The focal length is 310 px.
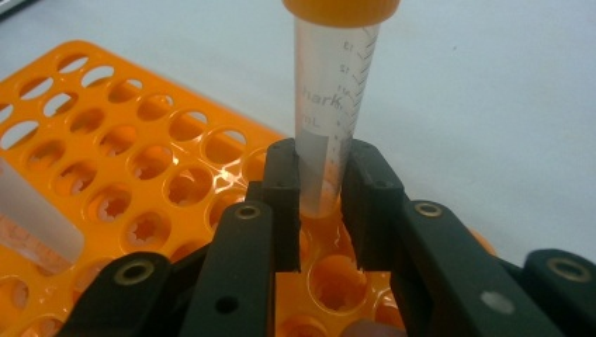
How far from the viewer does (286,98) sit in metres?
0.20

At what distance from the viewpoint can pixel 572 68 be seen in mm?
203

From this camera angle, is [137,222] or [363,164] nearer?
[363,164]

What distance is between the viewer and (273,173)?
85 millimetres

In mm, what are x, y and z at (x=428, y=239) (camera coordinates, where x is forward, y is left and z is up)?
(64, -28, -15)

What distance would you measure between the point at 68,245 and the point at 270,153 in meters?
0.07

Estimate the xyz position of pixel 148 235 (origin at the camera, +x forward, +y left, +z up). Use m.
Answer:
(0.113, 0.055, -0.024)

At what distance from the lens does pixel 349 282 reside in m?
0.10

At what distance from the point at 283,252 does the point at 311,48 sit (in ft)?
0.17

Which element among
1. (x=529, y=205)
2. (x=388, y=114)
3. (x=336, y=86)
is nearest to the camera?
(x=336, y=86)

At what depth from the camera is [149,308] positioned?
5.0 cm

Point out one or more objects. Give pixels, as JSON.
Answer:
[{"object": "orange cap", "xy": [342, 10]}]

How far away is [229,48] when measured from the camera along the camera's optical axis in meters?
0.24

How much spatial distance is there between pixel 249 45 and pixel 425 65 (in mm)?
132

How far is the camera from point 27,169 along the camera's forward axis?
0.13 meters

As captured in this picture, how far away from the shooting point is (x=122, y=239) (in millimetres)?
109

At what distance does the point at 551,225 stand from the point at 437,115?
0.08m
